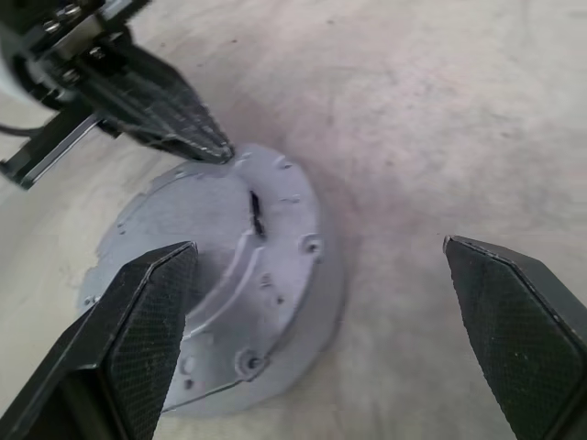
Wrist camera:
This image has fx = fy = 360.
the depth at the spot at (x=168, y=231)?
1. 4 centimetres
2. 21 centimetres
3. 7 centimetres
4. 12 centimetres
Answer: 4. 12 centimetres
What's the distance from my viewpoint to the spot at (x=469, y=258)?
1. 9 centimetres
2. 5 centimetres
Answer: 1. 9 centimetres
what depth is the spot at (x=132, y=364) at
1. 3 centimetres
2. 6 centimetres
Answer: 2. 6 centimetres
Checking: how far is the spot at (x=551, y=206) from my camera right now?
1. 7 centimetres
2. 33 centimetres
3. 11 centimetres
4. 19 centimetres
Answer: 3. 11 centimetres
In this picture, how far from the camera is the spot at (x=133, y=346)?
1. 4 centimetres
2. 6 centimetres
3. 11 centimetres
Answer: 2. 6 centimetres
